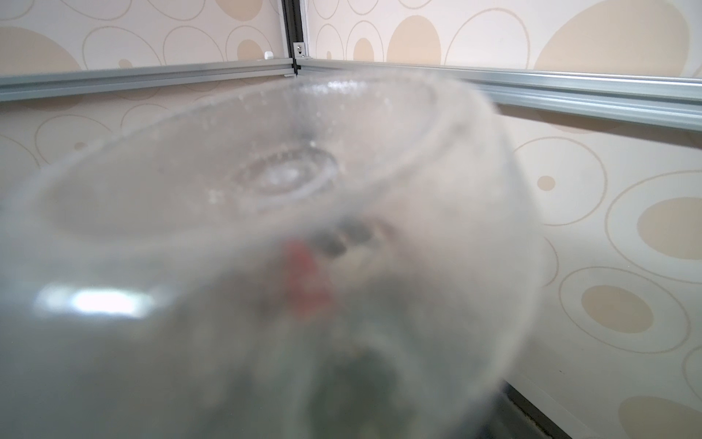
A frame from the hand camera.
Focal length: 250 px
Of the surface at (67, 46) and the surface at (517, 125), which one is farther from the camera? surface at (67, 46)
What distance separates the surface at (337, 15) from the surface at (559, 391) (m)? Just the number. 0.702
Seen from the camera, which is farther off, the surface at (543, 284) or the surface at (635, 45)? surface at (543, 284)
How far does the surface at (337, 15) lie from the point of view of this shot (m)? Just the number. 0.462
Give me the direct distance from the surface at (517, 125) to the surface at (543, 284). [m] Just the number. 0.208
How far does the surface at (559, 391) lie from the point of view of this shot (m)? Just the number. 0.377
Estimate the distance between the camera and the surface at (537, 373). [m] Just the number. 0.394
